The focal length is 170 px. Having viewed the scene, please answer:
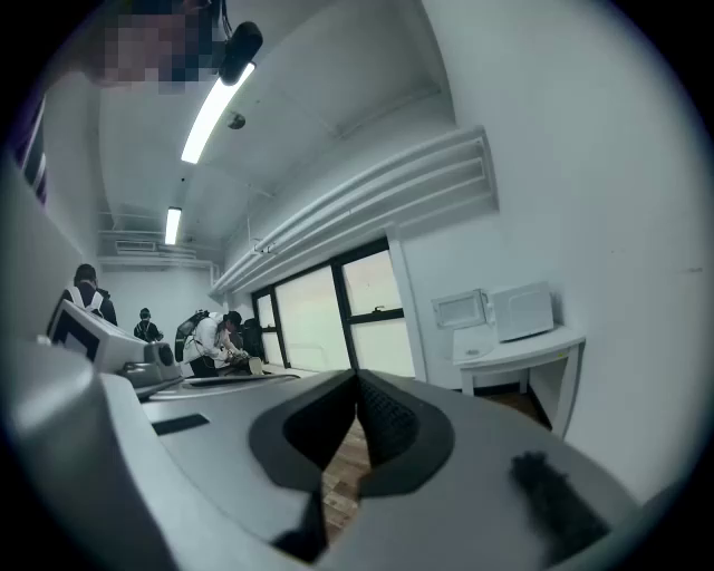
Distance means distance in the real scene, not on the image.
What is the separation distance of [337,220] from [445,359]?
1698 millimetres

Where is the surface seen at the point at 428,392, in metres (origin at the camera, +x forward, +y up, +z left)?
(0.073, -0.053, -0.035)

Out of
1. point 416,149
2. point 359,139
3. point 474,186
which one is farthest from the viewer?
point 359,139

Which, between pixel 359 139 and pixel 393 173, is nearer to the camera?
pixel 393 173

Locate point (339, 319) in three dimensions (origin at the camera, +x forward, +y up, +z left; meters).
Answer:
(2.200, -0.441, 0.255)

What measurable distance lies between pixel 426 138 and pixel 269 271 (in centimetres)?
280.1

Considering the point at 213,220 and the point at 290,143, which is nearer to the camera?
the point at 290,143

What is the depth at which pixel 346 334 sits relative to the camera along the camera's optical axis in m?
2.10

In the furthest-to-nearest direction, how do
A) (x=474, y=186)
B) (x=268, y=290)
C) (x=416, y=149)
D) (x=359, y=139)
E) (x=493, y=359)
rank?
(x=268, y=290) → (x=359, y=139) → (x=474, y=186) → (x=416, y=149) → (x=493, y=359)

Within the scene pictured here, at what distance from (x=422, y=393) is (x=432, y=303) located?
3.874ft

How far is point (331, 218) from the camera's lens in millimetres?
1619

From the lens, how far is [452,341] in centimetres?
129.0

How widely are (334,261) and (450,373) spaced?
1829 mm

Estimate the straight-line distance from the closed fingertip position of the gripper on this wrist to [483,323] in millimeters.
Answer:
1242

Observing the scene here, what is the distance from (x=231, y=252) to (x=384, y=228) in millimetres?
3515

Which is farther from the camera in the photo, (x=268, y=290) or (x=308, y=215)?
(x=268, y=290)

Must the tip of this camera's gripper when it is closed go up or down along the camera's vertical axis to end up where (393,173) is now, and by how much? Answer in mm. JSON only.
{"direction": "up", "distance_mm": 953}

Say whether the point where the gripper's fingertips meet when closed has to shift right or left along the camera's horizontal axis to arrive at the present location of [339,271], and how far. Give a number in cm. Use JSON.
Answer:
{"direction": "left", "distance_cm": 24.5}

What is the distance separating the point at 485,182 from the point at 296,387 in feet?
5.90

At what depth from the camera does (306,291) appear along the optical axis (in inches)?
100.36

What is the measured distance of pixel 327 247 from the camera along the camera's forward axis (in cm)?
196.6

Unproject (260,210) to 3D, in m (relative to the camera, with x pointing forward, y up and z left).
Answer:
(2.581, 1.344, 1.734)

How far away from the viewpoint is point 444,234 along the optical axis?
1328mm

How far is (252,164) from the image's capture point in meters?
1.76

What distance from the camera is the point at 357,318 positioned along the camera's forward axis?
204.6 cm

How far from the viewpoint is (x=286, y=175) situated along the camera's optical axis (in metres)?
2.15

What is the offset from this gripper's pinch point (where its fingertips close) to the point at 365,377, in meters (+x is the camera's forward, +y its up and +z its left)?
(-0.013, -0.001, -0.011)
